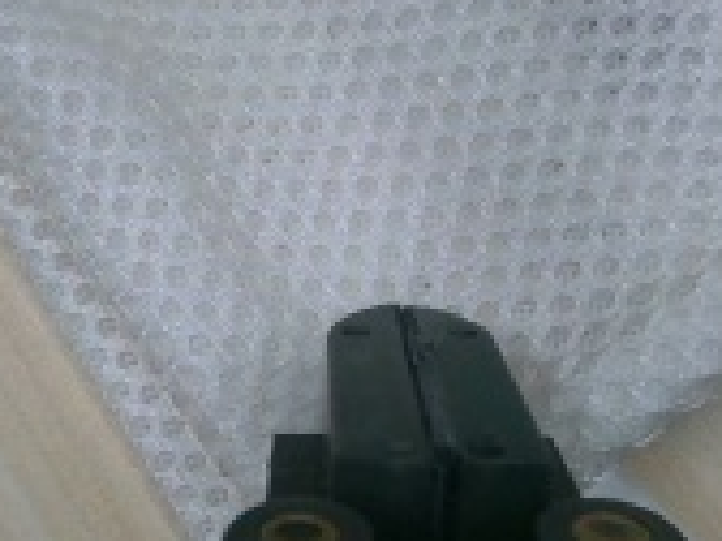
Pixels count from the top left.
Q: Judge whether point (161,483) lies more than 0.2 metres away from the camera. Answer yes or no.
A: no
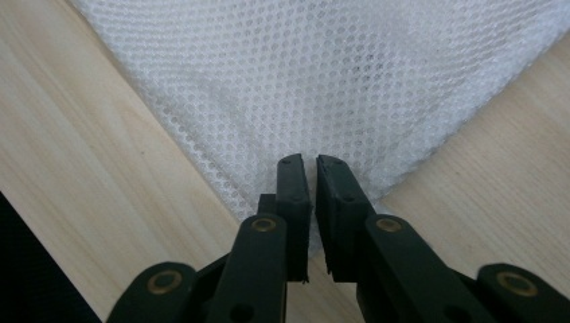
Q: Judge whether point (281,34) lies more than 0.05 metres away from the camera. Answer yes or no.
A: yes
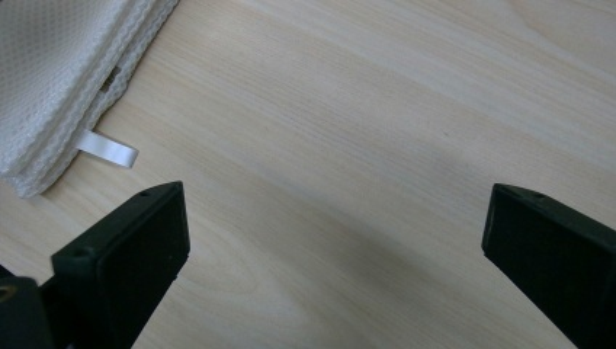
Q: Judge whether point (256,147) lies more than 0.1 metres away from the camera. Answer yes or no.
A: yes
